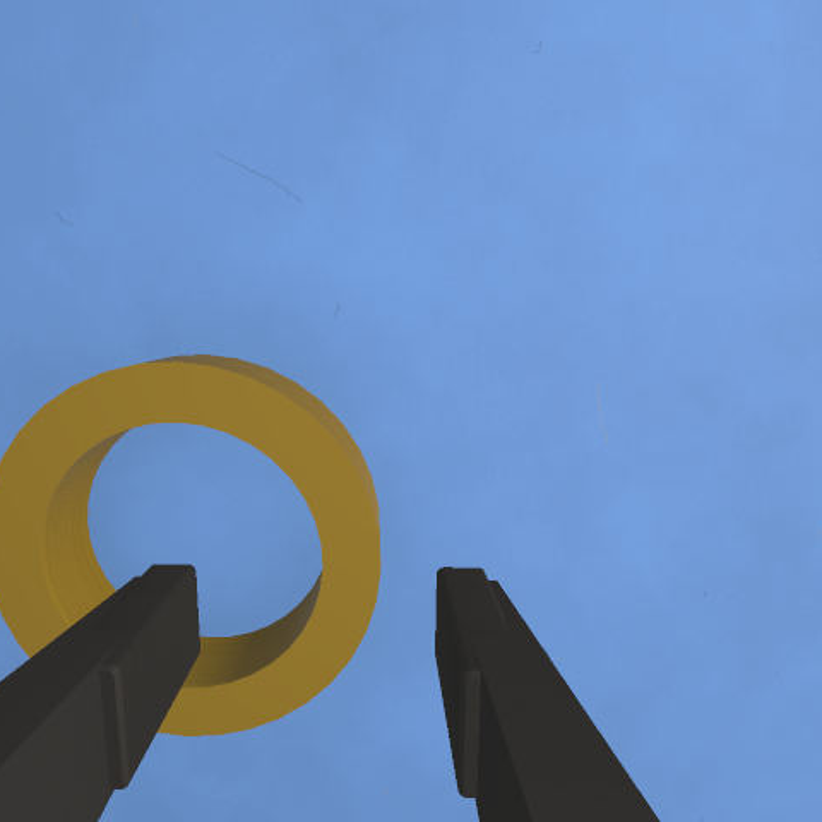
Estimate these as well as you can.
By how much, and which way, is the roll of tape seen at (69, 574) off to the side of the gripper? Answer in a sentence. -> The lateral offset of the roll of tape seen at (69, 574) from the gripper fingertips is 80 millimeters left.
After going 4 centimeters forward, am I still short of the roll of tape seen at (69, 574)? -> Yep.
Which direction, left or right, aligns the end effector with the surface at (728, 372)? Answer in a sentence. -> Horizontally, the surface at (728, 372) is offset from the gripper to the right.
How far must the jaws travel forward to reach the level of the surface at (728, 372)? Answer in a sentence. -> Along the tool axis, the surface at (728, 372) sits beyond the tool tip by 78 millimeters.
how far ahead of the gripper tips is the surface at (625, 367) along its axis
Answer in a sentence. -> The remaining forward travel before the fingers are even with the surface at (625, 367) is 78 millimeters.
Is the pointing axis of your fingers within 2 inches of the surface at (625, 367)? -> Nope.
